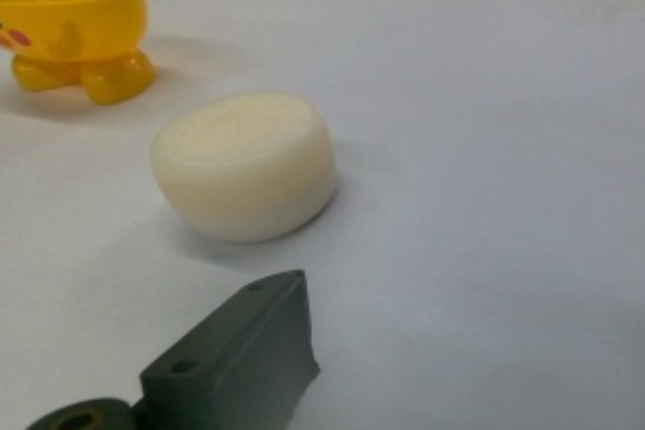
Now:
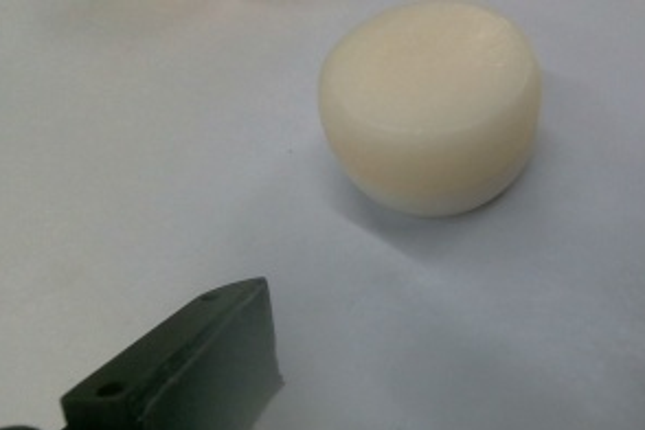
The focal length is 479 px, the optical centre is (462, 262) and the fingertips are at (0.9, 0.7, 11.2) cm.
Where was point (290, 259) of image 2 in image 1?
[132, 295]
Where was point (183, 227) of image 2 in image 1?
[25, 291]
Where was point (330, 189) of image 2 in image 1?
[172, 242]
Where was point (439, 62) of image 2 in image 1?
[244, 122]
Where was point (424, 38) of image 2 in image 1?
[232, 111]
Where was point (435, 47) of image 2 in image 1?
[240, 114]
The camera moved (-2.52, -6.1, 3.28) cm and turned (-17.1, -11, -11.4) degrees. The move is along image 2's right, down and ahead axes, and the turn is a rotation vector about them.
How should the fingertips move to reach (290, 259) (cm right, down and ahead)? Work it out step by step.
Match in image 1: (132, 295)
Lens distortion: small
Without the rotation = (132, 295) rotated by (17.1, 11, 11.4) degrees = (256, 101)
Parallax in y = 101 − 259 = -158 px
Pixels from centre = 101 − 262 = -161 px
Depth = (focal length × move down − pixels from centre × move ahead) ÷ parallax = (479 × (-6.1) − (-161) × 3.28) ÷ (-158) = (-2921.9 − (-528.08)) ÷ (-158) = -2393.82 ÷ (-158) = 15.2 cm
Right of the camera = (x − centre x) × depth ÷ focal length = (290 − 462) × 15.2 ÷ 479 = -5.5 cm
Down from the camera = (y − centre y) × depth ÷ focal length = (259 − 262) × 15.2 ÷ 479 = -0.1 cm
Offset = (right, down, depth) − fingertips = (-5.5, -0.1, 15.2) − (0.9, 0.7, 11.2) = (-6.4, -0.8, 4.0) cm
Between the fingers? no
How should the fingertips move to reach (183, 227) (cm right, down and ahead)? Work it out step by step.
Match in image 1: (25, 291)
Lens distortion: small
Without the rotation = (25, 291) rotated by (17.1, 11, 11.4) degrees = (169, 80)
Parallax in y = 80 − 227 = -147 px
Pixels from centre = 80 − 262 = -182 px
Depth = (focal length × move down − pixels from centre × move ahead) ÷ parallax = (479 × (-6.1) − (-182) × 3.28) ÷ (-147) = (-2921.9 − (-596.96)) ÷ (-147) = -2324.94 ÷ (-147) = 15.8 cm
Right of the camera = (x − centre x) × depth ÷ focal length = (183 − 462) × 15.8 ÷ 479 = -9.2 cm
Down from the camera = (y − centre y) × depth ÷ focal length = (227 − 262) × 15.8 ÷ 479 = -1.2 cm
Offset = (right, down, depth) − fingertips = (-9.2, -1.2, 15.8) − (0.9, 0.7, 11.2) = (-10.1, -1.9, 4.6) cm
Between the fingers? no
